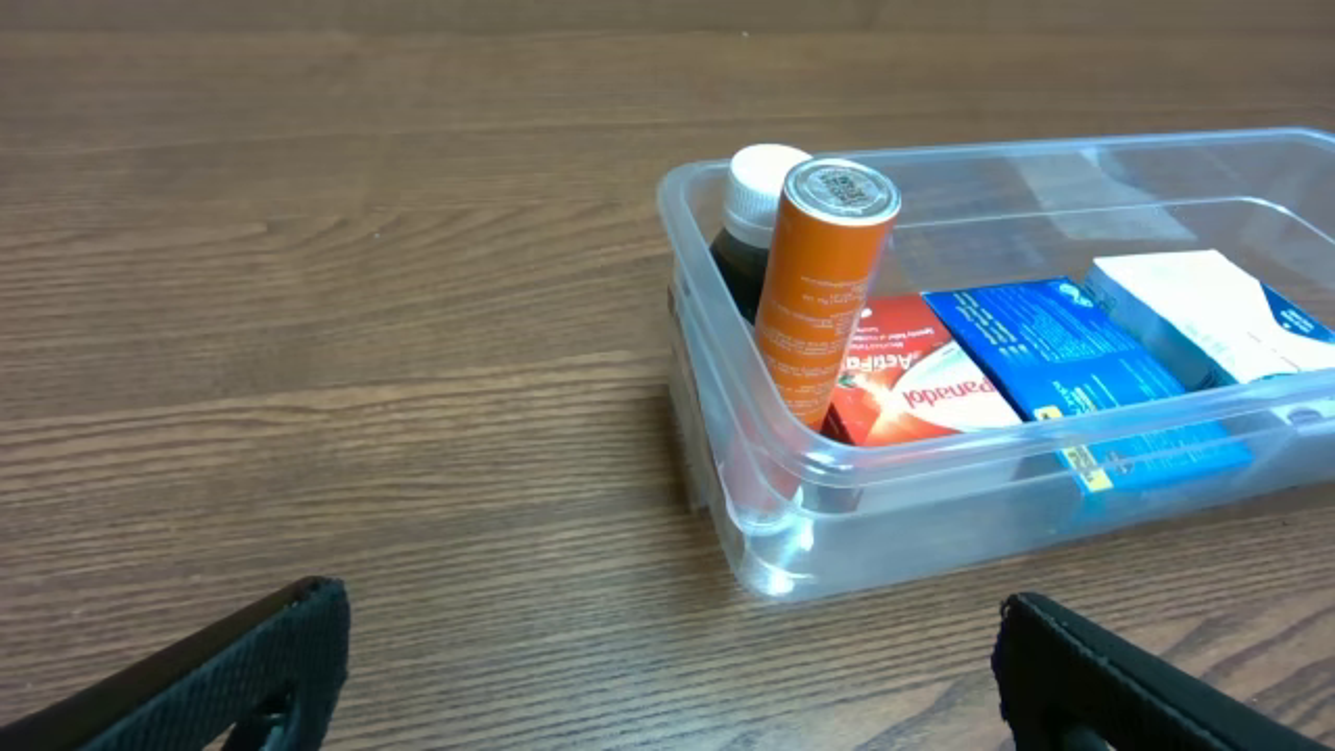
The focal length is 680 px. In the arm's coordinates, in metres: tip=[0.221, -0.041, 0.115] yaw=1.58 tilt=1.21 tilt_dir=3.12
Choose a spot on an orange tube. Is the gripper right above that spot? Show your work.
Orange tube: pixel (812, 282)
Where the gripper would land: below the picture
Error right in the picture ≈ 0.036 m
Error up in the picture ≈ 0.090 m
Picture right, in the arm's axes = (cos(yaw), sin(yaw)) = (cos(1.58), sin(1.58)) = (-0.009, 1.000)
Picture up, in the arm's axes = (-sin(yaw), cos(yaw)) = (-1.000, -0.009)
Move = error right × picture right + error up × picture up = 0.036 × (-0.009, 1.000) + 0.090 × (-1.000, -0.009) = (-0.090, 0.035) m
Goal = tip + move = (0.221, -0.041) + (-0.090, 0.035) = (0.131, -0.006) m
Length of the move = √((-0.090)² + 0.035²) = 0.097 m
Lined up (within 0.02 m)? 0.097 ≥ 0.02, so no
